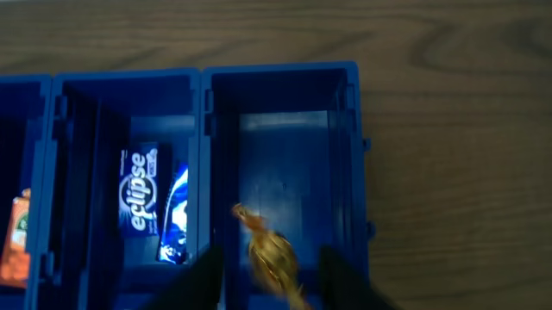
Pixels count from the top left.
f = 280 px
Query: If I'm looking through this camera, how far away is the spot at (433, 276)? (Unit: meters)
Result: 0.235 m
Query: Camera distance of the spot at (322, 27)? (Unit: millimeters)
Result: 272 mm
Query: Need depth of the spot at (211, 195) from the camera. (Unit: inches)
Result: 6.7 in
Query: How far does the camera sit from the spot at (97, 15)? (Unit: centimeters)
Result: 28.4 cm
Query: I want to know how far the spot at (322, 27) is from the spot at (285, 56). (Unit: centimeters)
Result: 4.6 cm
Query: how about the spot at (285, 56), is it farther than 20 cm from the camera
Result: yes
